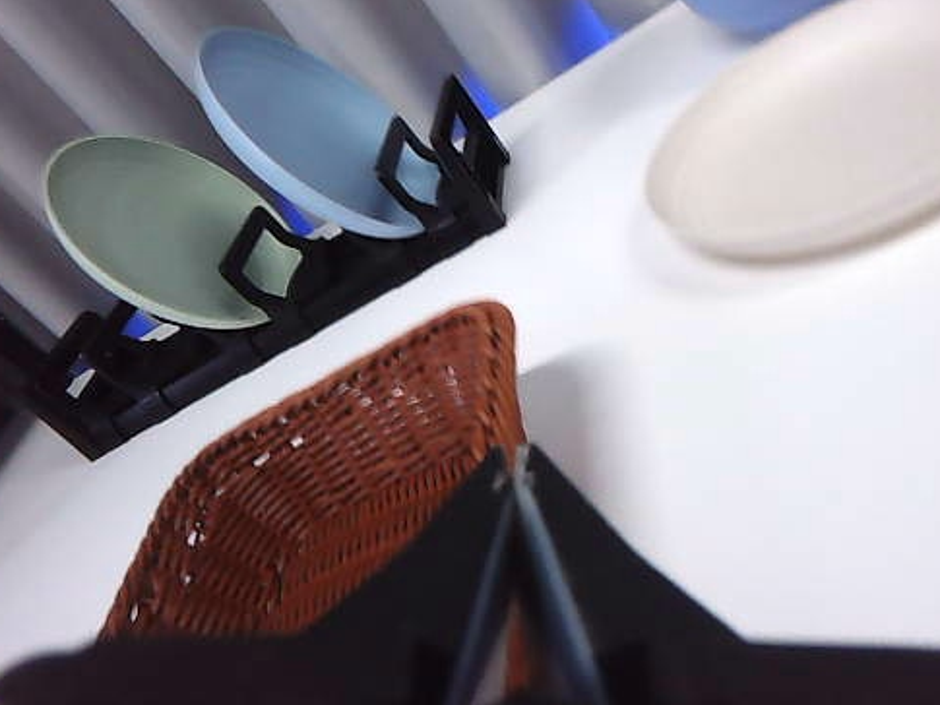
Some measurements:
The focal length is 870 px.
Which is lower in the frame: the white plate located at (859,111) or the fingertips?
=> The fingertips are lower in the frame.
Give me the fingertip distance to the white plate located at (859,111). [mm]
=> I'd put it at 374 mm.
